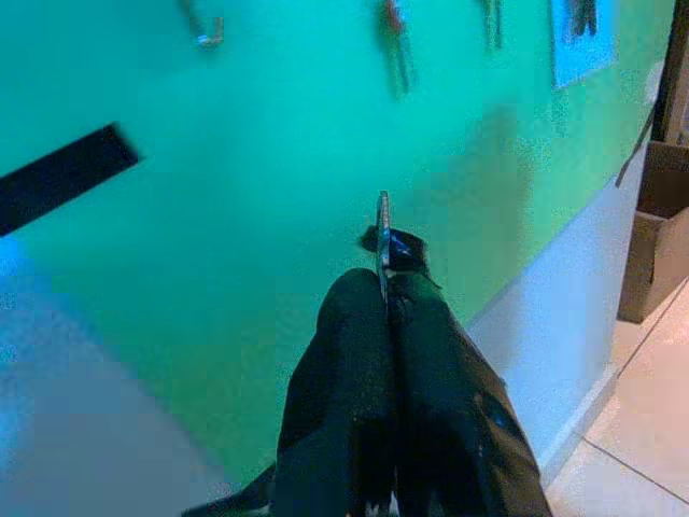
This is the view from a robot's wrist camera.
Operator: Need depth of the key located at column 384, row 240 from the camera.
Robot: 10.4 centimeters.
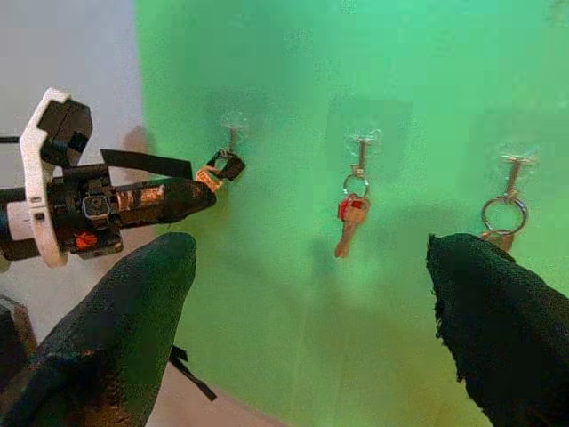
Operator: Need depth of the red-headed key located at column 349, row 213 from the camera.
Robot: 25.0 centimeters.
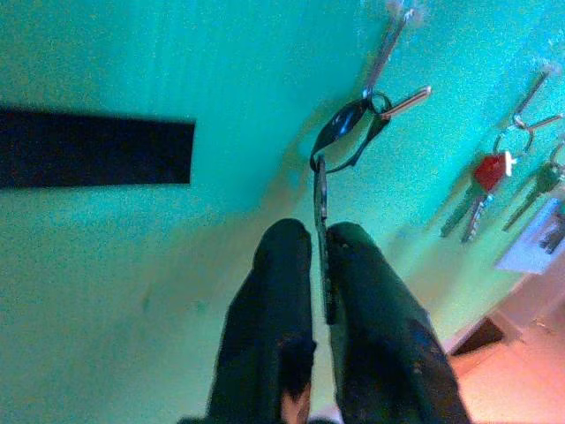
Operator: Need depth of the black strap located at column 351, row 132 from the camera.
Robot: 10.7 centimeters.
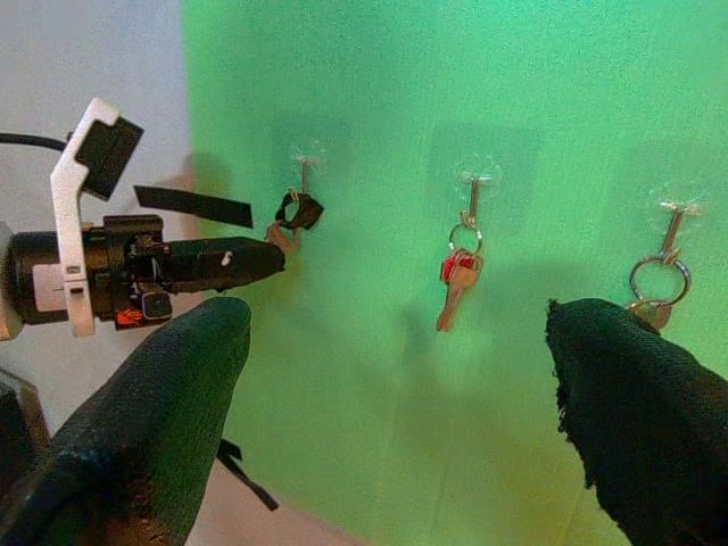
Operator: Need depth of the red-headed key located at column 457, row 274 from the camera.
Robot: 25.2 centimeters.
